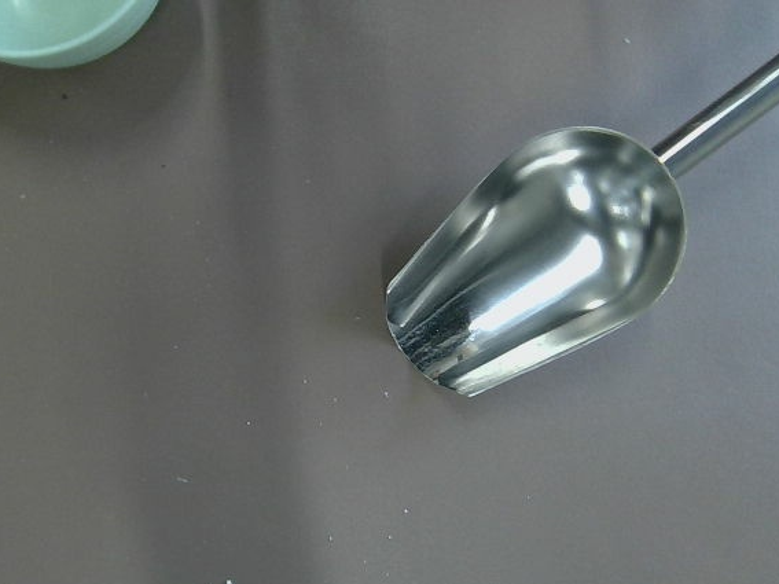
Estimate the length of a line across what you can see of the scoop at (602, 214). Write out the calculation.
Physical span ≈ 9.3 cm
Edge pixels: (543, 134), (661, 293)
Span in the image = sqrt((661 - 543)^2 + (293 - 134)^2) = 198 px
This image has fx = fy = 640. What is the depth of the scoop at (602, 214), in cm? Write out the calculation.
Depth = focal length * physical span / span in the image = 640 * 9.3 / 198 = 30.1 cm
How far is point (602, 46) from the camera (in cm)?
33.3
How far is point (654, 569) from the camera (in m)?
0.334
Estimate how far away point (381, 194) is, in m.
0.336
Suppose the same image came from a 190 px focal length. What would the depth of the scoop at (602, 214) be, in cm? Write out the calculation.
Depth = focal length * physical span / span in the image = 190 * 9.3 / 198 = 8.9 cm
